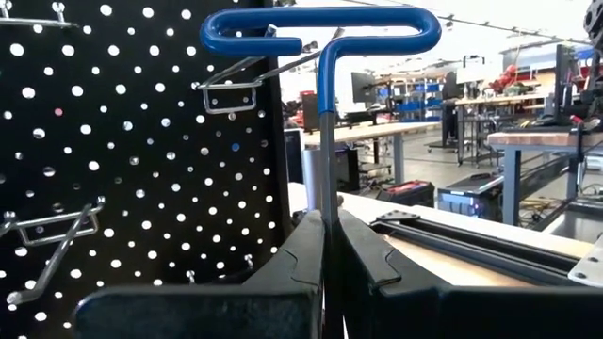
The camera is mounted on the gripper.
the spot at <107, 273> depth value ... 0.23 m
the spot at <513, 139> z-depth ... 1.47 m
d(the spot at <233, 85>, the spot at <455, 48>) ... 5.66 m
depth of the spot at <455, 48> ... 4.92 m
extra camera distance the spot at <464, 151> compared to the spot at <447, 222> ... 4.36 m
